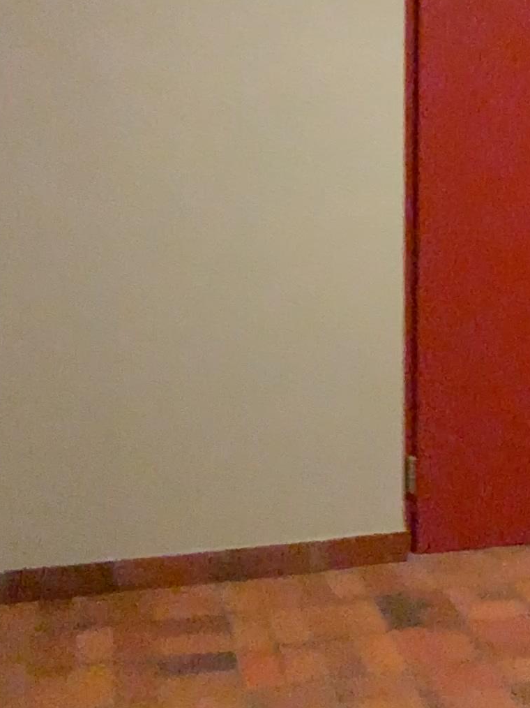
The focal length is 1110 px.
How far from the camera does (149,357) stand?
3143mm

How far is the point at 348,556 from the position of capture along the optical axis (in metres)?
3.36

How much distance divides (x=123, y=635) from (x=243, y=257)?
1042 millimetres

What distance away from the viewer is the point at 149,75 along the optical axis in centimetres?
295

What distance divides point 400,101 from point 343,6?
31 cm

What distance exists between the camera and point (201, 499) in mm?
3274

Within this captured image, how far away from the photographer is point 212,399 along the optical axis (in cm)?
320

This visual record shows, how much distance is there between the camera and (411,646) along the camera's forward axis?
288 cm

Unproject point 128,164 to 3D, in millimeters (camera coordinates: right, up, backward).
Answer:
(-367, 512, -3004)

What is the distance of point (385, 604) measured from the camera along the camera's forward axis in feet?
10.2

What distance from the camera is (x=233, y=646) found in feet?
9.49

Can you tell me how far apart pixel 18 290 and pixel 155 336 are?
386mm

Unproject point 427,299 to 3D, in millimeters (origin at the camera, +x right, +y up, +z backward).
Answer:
(477, 158, -3254)

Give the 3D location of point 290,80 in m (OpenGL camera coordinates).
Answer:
(0.07, 0.75, -3.01)

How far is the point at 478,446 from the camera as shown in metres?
3.39
